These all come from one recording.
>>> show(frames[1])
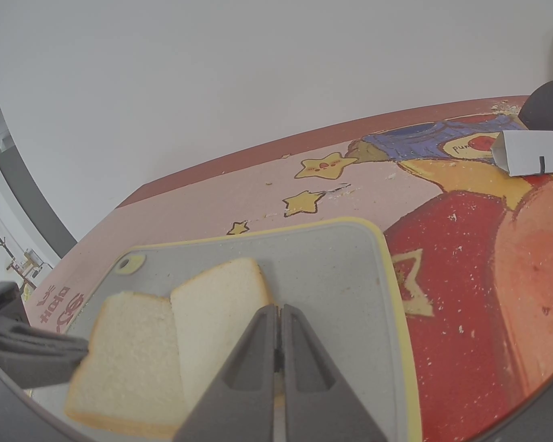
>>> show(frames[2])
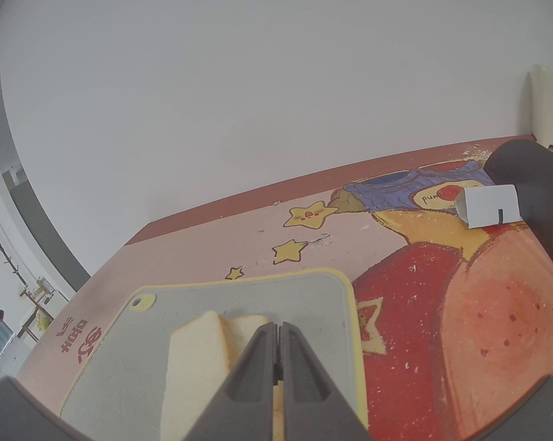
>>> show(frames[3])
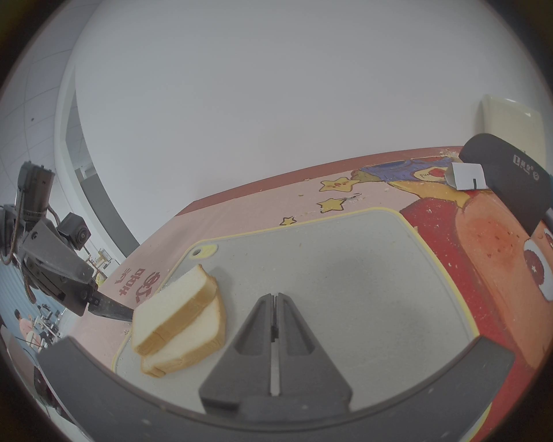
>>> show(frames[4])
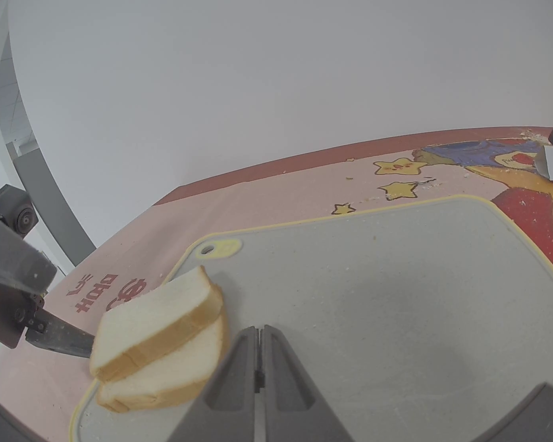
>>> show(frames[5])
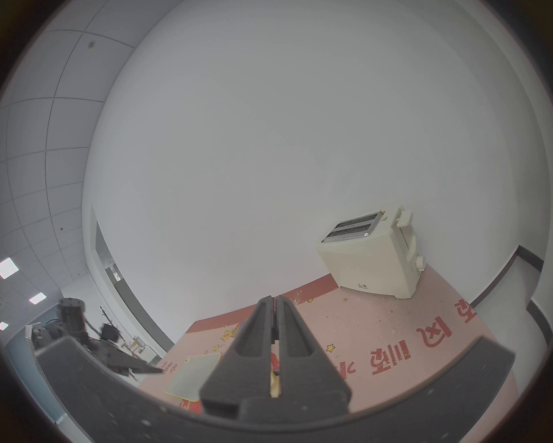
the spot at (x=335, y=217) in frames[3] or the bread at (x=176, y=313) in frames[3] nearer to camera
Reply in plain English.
I'd say the bread at (x=176, y=313) in frames[3].

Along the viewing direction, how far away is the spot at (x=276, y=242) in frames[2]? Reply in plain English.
Somewhere near 8.1 inches.

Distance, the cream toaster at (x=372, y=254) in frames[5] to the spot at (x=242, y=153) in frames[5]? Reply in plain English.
Somewhere around 18.1 inches.

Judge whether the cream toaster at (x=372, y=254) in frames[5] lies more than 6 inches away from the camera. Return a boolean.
True

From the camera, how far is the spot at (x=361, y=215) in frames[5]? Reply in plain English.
Looks like 13.7 inches.

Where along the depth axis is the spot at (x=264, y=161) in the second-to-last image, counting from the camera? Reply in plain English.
I'd say 16.6 inches.

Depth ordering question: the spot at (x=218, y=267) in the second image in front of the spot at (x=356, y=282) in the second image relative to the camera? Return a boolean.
False

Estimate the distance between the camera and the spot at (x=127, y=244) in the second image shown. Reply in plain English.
Approximately 16.6 inches.

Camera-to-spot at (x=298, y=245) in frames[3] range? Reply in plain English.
Its depth is about 5.1 inches.

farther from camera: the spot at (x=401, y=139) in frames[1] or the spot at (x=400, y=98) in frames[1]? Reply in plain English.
The farther one is the spot at (x=400, y=98) in frames[1].

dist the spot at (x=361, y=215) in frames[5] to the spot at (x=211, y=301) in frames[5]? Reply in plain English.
roughly 30.5 inches

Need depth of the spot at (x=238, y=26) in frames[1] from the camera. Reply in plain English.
9.6 inches.

